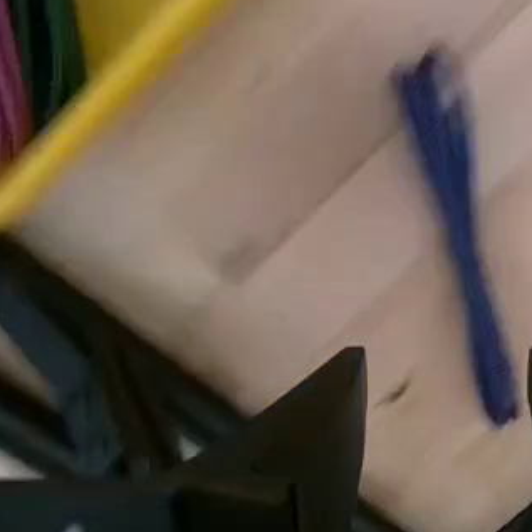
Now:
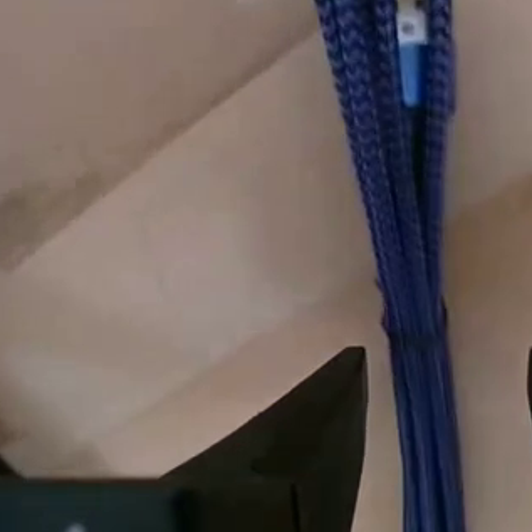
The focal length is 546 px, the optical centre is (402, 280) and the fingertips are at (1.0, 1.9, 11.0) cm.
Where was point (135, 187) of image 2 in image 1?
[308, 228]
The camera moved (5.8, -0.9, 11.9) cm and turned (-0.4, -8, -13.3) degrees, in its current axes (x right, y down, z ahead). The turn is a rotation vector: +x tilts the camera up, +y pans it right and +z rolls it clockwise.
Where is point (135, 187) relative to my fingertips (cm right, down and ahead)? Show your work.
In image 1: (308, 228)
Lens distortion: small
With the camera's turn undone = (308, 228) rotated by (0.4, 8, 13.3) degrees = (399, 214)
Shift in x = 399 − 135 = 264 px
Pixels from centre = 399 − 402 = -3 px
Depth = (focal length × move right − pixels from centre × move ahead) / shift = (546 × 5.8 − (-3) × 11.9) / 264 = (3166.8 − (-35.7)) / 264 = 3202.5 / 264 = 12.1 cm
Right of the camera = (x − centre x) × depth / focal length = (135 − 402) × 12.1 / 546 = -5.9 cm
Down from the camera = (y − centre y) × depth / focal length = (187 − 280) × 12.1 / 546 = -2.1 cm
From the fingertips = (right, down, depth) − fingertips = (-5.9, -2.1, 12.1) − (1.0, 1.9, 11.0) = (-6.9, -4.0, 1.1) cm
Would closing now pinch that exact spot? no
